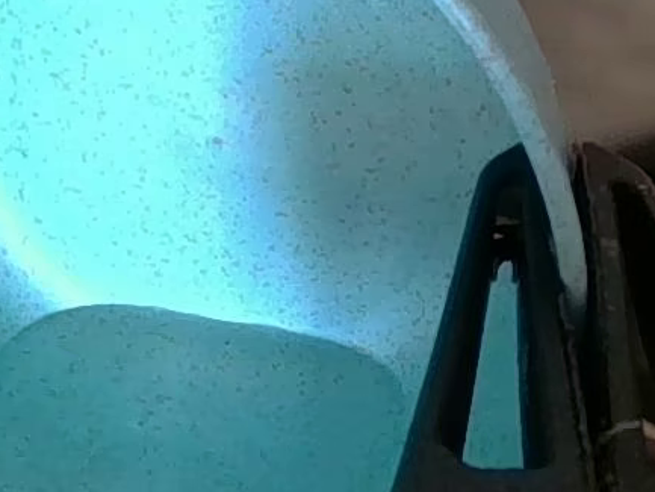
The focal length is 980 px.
(1) How much distance separates the camera from pixel (401, 377)?
Solution: ~0.173 m.
(2) Pixel (55, 53): less than 0.3 m from camera?
Solution: Yes.
(3) Let me check the distance from pixel (401, 377) to pixel (156, 49).
Solution: ~0.069 m.
(4) Can you measure pixel (357, 43) to pixel (55, 53)?
Solution: ~0.046 m.
(5) How far does the camera sit from pixel (298, 223)?
Solution: ~0.170 m.
(6) Please report the distance between the lens and pixel (152, 350).
Solution: ~0.175 m.
(7) distance pixel (298, 223) and pixel (83, 170)
Solution: ~0.036 m.
